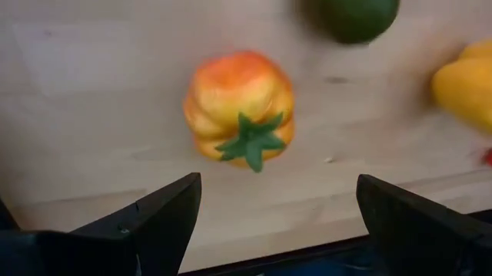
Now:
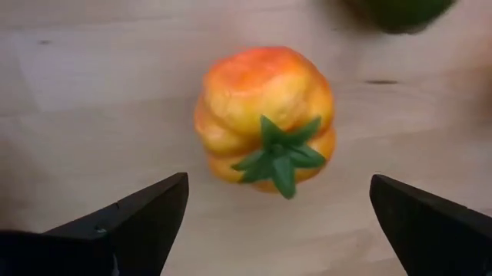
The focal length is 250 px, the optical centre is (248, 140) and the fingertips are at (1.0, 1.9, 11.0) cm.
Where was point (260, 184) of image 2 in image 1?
[235, 161]
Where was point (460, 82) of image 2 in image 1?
[396, 83]
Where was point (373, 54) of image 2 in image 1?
[331, 57]
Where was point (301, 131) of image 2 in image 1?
[269, 123]
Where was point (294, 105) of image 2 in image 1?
[264, 103]
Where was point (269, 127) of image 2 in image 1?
[244, 119]
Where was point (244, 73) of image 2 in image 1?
[226, 76]
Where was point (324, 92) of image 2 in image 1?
[287, 92]
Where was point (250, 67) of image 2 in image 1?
[231, 70]
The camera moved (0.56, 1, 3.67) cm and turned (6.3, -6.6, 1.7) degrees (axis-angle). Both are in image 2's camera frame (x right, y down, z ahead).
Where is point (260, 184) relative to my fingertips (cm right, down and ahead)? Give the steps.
In image 1: (235, 161)
Lens distortion: small
Without the rotation = (235, 161) rotated by (-6.3, 6.6, -1.7) degrees = (265, 189)
Shift in x = 265 − 260 = 5 px, too small to triangulate
Depth by eye ≈ 12.7 cm
Right of the camera = (x − centre x) × depth / focal length = (260 − 248) × 12.7 / 250 = 0.6 cm
Down from the camera = (y − centre y) × depth / focal length = (184 − 140) × 12.7 / 250 = 2.2 cm
From the fingertips = (right, down, depth) − fingertips = (0.6, 2.2, 12.7) − (1.0, 1.9, 11.0) = (-0.4, 0.3, 1.7) cm
Would closing now pinch that exact spot? no
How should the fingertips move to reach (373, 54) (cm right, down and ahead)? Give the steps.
In image 1: (331, 57)
Lens distortion: small
Without the rotation = (331, 57) rotated by (-6.3, 6.6, -1.7) degrees = (359, 81)
Shift in y = 81 − 54 = 27 px
Pixels from centre = 81 − 140 = -59 px
Depth = (focal length × move down − pixels from centre × move ahead) / shift = (250 × 1 − (-59) × 3.67) / 27 = (250 − (-216.53)) / 27 = 466.53 / 27 = 17.3 cm
Right of the camera = (x − centre x) × depth / focal length = (373 − 248) × 17.3 / 250 = 8.7 cm
Down from the camera = (y − centre y) × depth / focal length = (54 − 140) × 17.3 / 250 = -6.0 cm
From the fingertips = (right, down, depth) − fingertips = (8.7, -6.0, 17.3) − (1.0, 1.9, 11.0) = (7.7, -7.9, 6.3) cm
Would closing now pinch that exact spot? no
